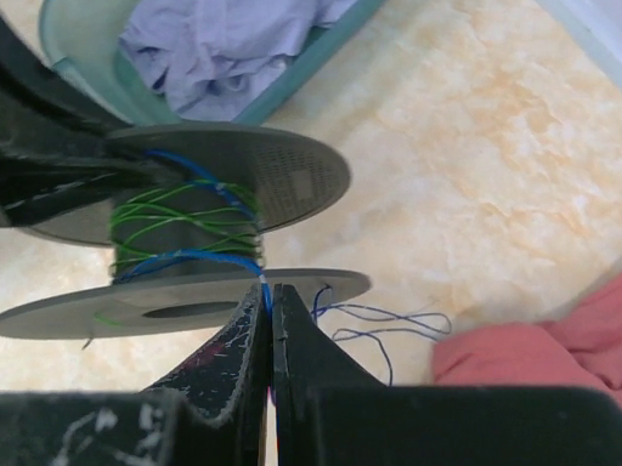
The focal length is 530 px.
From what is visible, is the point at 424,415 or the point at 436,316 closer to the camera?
the point at 424,415

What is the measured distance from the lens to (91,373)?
0.478 metres

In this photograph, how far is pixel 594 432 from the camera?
1.31 inches

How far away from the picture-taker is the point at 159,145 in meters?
0.222

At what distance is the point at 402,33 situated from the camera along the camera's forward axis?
536 mm

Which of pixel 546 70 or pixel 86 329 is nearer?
pixel 86 329

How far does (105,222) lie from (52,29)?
0.288m

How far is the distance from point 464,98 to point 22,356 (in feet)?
1.609

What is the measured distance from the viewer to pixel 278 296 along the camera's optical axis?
12.9 centimetres

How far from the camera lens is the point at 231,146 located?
0.234 meters

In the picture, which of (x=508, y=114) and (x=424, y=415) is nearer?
(x=424, y=415)

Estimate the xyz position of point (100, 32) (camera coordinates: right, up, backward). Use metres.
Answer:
(-0.219, 0.209, -0.529)

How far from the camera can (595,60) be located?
517 millimetres

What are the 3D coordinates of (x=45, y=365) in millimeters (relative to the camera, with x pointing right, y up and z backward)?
(-248, -124, -482)

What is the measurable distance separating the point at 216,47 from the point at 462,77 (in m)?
0.241

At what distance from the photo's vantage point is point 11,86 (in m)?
0.172

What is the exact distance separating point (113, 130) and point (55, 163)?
3.4cm
